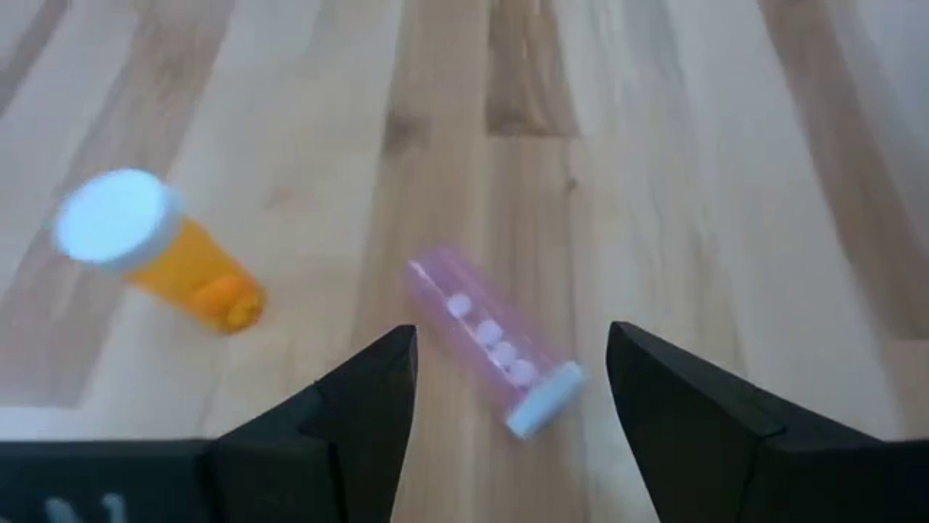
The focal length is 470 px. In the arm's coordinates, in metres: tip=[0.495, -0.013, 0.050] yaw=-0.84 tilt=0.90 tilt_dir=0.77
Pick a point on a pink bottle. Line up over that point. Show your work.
Pink bottle: pixel (492, 337)
Where the gripper would land: (510, 398)
Gap right in the picture ≈ -0.005 m
Gap up in the picture ≈ 0.020 m
Picture right, in the arm's axes = (cos(yaw), sin(yaw)) = (cos(-0.84), sin(-0.84)) = (0.667, -0.745)
Picture up, in the arm's axes = (-sin(yaw), cos(yaw)) = (0.745, 0.667)
Move = gap right · picture right + gap up · picture up = -0.005 · (0.667, -0.745) + 0.020 · (0.745, 0.667) = (0.012, 0.017) m
Goal = tip + move = (0.495, -0.013) + (0.012, 0.017) = (0.507, 0.004) m
Distance to move = √(0.012² + 0.017²) = 0.021 m
Lined up before moving (within 0.02 m)? 0.021 ≥ 0.02, so no
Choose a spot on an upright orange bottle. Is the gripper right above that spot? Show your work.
Upright orange bottle: pixel (161, 253)
Where the gripper would land: (510, 398)
Gap right in the picture ≈ -0.088 m
Gap up in the picture ≈ 0.021 m
Picture right, in the arm's axes = (cos(yaw), sin(yaw)) = (cos(-0.84), sin(-0.84)) = (0.667, -0.745)
Picture up, in the arm's axes = (-sin(yaw), cos(yaw)) = (0.745, 0.667)
Move = gap right · picture right + gap up · picture up = -0.088 · (0.667, -0.745) + 0.021 · (0.745, 0.667) = (-0.043, 0.080) m
Goal = tip + move = (0.495, -0.013) + (-0.043, 0.080) = (0.452, 0.067) m
Distance to move = √((-0.043)² + 0.080²) = 0.091 m
Lined up (within 0.02 m)? 0.091 ≥ 0.02, so no
